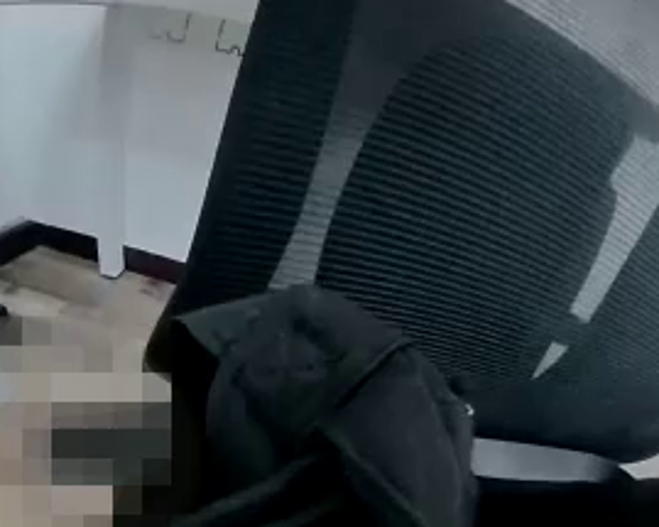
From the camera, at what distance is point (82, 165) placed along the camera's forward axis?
88.5 centimetres

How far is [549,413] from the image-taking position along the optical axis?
24.7 centimetres

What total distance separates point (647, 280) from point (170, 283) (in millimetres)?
1055

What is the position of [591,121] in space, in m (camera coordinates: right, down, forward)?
(0.135, -0.085, 0.176)

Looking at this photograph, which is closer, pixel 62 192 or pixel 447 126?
pixel 447 126

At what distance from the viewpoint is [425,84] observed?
17.1cm

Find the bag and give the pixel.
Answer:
[329, 452]

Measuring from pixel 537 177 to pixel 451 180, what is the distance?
48mm

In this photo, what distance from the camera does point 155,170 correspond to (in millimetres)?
888

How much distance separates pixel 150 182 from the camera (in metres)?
0.901

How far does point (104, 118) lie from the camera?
0.829m

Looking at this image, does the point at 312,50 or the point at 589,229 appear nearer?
the point at 312,50

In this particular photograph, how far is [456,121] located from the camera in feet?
0.577

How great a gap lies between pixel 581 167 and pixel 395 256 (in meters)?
0.115

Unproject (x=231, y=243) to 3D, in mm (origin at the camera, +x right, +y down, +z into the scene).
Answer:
(-48, -10, 184)

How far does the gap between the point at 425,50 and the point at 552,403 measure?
0.824 feet

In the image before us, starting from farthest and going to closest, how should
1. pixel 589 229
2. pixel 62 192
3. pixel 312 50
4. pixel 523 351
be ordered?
pixel 62 192
pixel 523 351
pixel 589 229
pixel 312 50

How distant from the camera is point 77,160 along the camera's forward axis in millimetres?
881
